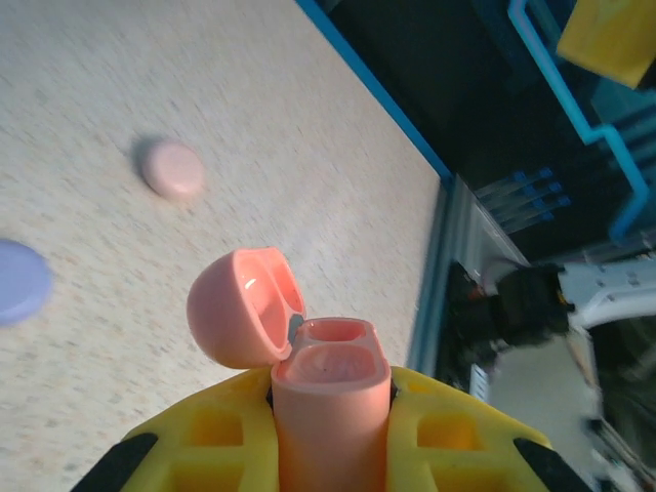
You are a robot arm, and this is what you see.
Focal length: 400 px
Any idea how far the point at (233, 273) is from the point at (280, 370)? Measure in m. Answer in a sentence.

Measured in 3D, the distance from the point at (233, 273) to the point at (280, 370) is 0.019 metres.

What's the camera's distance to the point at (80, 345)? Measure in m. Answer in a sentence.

From the viewpoint of this photo, the point at (80, 345) is 0.245 metres away.

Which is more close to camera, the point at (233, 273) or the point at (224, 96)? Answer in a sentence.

In the depth comparison of the point at (233, 273) and the point at (224, 96), the closer one is the point at (233, 273).

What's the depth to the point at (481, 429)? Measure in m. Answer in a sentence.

The range from the camera to the point at (481, 429) is 0.063 metres.

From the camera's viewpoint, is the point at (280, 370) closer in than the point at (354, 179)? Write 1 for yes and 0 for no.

1

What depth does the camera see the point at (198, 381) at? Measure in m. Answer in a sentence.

Along the camera's viewing axis, the point at (198, 381) is 0.287 metres out.

